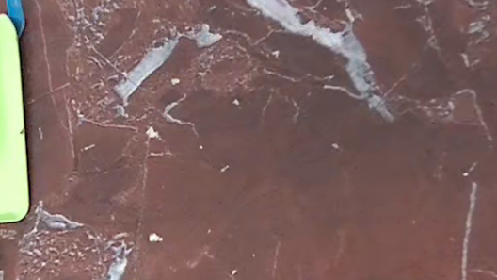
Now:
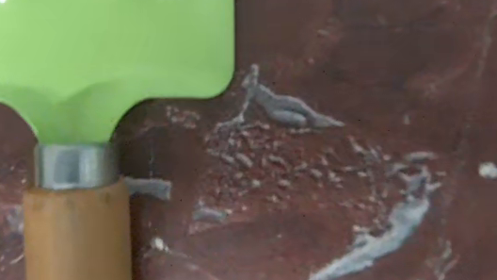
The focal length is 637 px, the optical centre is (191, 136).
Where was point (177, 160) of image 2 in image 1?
[5, 258]
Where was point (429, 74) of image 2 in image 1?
[121, 192]
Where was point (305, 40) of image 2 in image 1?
[63, 184]
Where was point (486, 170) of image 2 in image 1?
[152, 237]
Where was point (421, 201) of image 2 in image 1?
[123, 260]
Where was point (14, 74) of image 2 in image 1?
out of view
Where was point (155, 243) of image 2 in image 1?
out of view
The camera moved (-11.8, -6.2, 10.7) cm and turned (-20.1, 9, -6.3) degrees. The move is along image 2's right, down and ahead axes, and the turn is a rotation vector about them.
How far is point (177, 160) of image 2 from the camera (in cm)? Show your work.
In image 1: (5, 258)
Lens distortion: small, but non-square pixels can throw off triangulation
Depth by eye ≈ 14.9 cm
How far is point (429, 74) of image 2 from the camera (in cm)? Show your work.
In image 1: (121, 192)
Lens distortion: small, but non-square pixels can throw off triangulation
Depth by eye ≈ 13.8 cm
